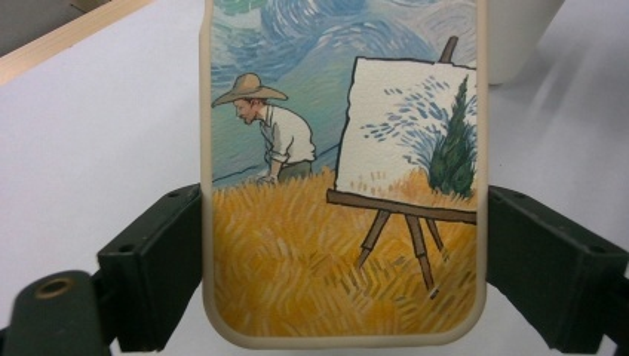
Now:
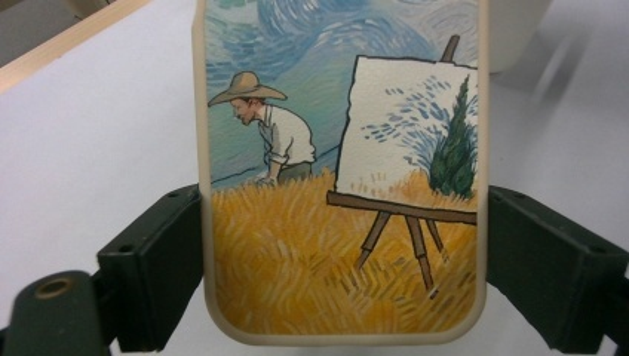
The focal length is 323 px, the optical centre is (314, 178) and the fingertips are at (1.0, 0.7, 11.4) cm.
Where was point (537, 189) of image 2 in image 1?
[536, 194]
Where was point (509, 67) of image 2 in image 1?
[509, 79]
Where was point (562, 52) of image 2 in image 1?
[560, 66]
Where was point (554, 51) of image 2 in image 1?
[552, 65]
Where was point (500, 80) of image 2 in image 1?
[500, 92]
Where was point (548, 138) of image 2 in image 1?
[545, 148]
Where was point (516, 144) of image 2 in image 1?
[515, 153]
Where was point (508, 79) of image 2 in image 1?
[507, 91]
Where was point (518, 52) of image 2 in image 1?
[519, 66]
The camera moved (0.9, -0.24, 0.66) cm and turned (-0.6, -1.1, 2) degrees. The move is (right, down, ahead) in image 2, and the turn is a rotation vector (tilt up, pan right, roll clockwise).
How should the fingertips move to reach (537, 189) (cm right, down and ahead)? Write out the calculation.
In image 1: (536, 194)
Lens distortion: small
Corrected for the turn = (536, 194) rotated by (0.6, 1.1, -2) degrees = (546, 183)
Disparity in x = 546 - 537 = 9 px, too small to triangulate
Estimated depth ≈ 19.4 cm
Right of the camera = (x - centre x) × depth / focal length = (537 - 314) × 19.4 / 323 = 13.4 cm
Down from the camera = (y - centre y) × depth / focal length = (189 - 178) × 19.4 / 323 = 0.7 cm
From the fingertips = (right, down, depth) - fingertips = (13.4, 0.7, 19.4) - (1.0, 0.7, 11.4) = (12.4, 0.0, 8.0) cm
Between the fingers? no
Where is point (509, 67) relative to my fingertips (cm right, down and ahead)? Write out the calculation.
In image 1: (509, 79)
Lens distortion: small
Corrected for the turn = (509, 79) rotated by (0.6, 1.1, -2) degrees = (515, 67)
Disparity in x = 515 - 509 = 6 px, too small to triangulate
Estimated depth ≈ 23.3 cm
Right of the camera ≈ 14.2 cm
Down from the camera ≈ -8.1 cm
From the fingertips = (right, down, depth) - fingertips = (14.2, -8.1, 23.3) - (1.0, 0.7, 11.4) = (13.2, -8.8, 11.9) cm
Between the fingers? no
